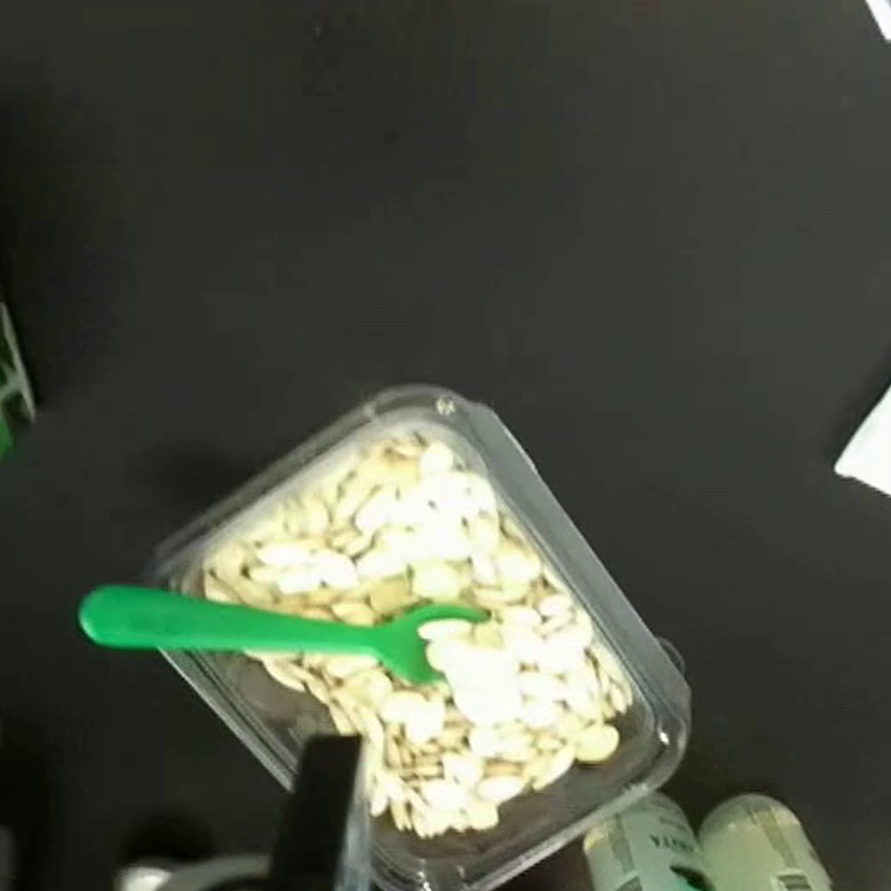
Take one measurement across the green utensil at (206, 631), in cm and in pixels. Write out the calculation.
True size ≈ 12.4 cm
Edge pixels: (82, 624), (425, 644)
Apparent size = √((425 − 82)² + (644 − 624)²) = 344 px
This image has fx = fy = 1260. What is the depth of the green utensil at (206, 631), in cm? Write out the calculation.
Distance from the camera = focal length × true size / apparent size = 1260 × 12.4 / 344 = 45.4 cm
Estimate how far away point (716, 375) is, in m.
0.484
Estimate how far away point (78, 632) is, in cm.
51.3
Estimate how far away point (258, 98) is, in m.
0.432
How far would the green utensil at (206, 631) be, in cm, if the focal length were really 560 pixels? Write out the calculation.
Distance from the camera = focal length × true size / apparent size = 560 × 12.4 / 344 = 20.2 cm
